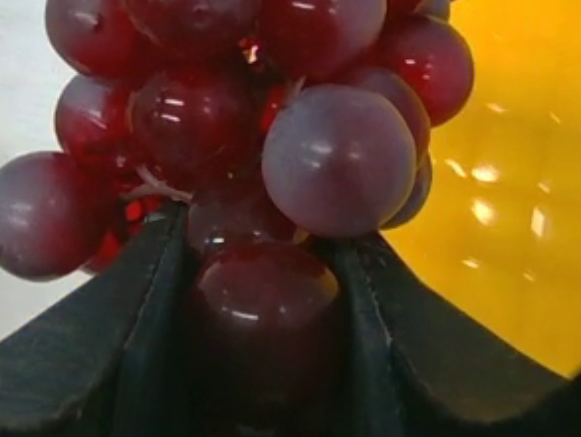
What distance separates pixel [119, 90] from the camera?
approx. 136 millimeters
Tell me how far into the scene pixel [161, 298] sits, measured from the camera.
approx. 101 millimeters
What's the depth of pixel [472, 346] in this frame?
approx. 87 millimeters
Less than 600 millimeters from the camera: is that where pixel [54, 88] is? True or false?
true
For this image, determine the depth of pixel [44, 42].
approx. 359 millimeters
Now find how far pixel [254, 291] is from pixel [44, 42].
approx. 282 millimeters
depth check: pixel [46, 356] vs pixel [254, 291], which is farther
pixel [254, 291]
